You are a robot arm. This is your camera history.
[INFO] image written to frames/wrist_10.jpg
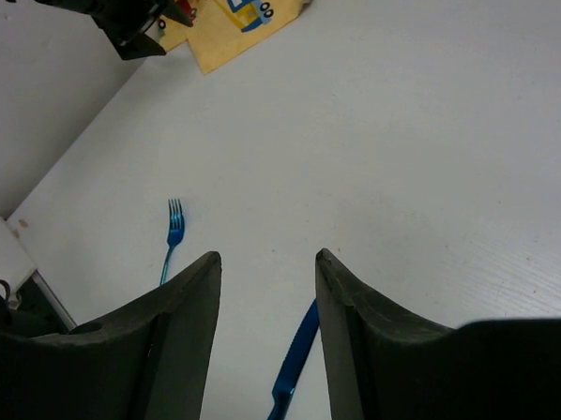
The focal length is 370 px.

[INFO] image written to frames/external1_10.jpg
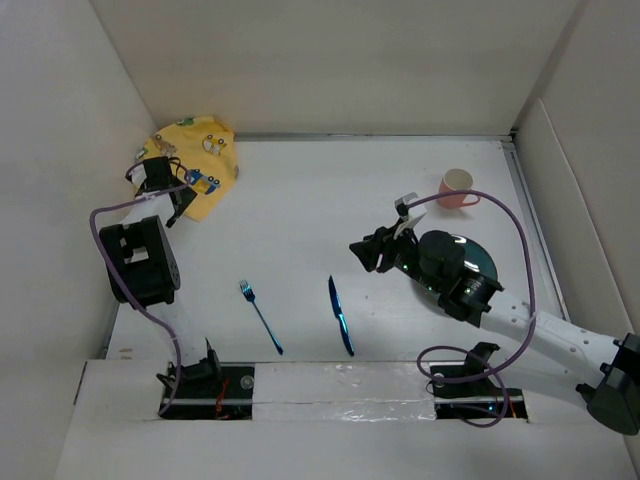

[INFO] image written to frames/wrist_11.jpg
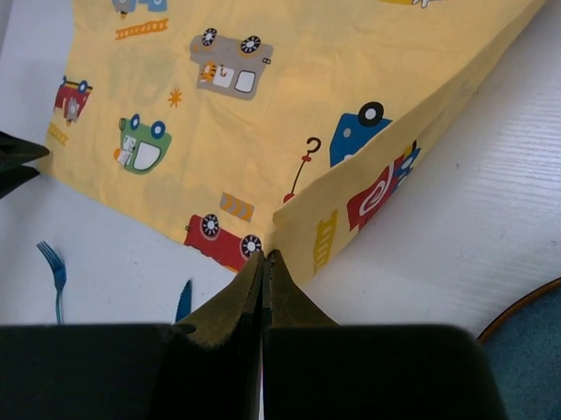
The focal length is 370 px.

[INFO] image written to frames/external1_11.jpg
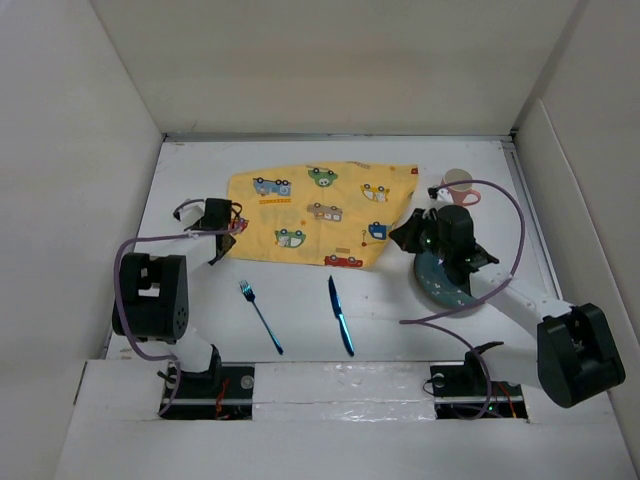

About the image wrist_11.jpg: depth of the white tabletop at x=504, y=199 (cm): 20.0
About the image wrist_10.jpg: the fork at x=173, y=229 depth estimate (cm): 46.0
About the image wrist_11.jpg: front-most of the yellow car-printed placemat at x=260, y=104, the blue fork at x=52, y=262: yellow car-printed placemat
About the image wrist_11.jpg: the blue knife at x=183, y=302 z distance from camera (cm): 32.1
